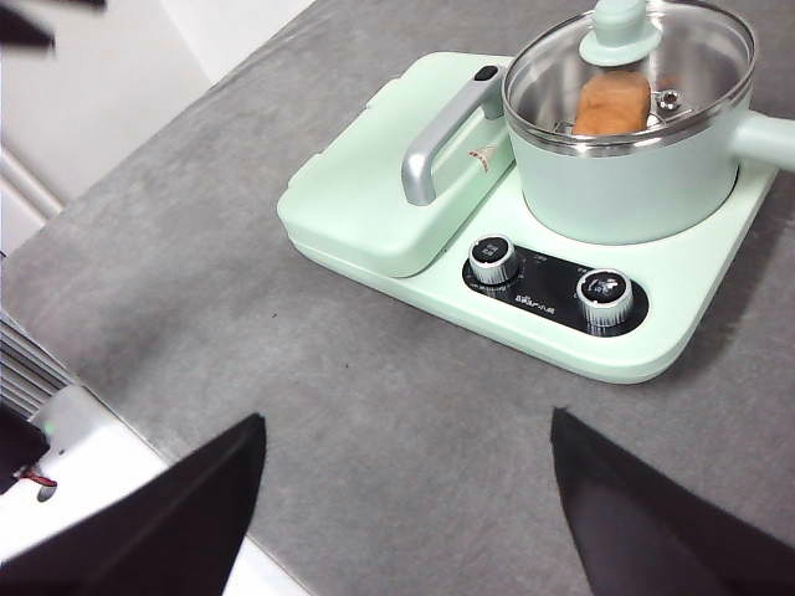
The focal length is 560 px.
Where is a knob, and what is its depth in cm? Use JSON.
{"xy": [492, 253], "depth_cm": 39.9}
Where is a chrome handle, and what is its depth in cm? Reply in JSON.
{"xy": [481, 90], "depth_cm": 44.2}
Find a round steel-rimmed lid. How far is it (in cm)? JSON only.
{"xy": [699, 68], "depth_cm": 37.9}
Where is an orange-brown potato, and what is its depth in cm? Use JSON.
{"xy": [614, 106], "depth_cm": 35.8}
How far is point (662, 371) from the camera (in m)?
0.38
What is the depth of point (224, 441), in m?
0.11
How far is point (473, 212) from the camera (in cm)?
45.8
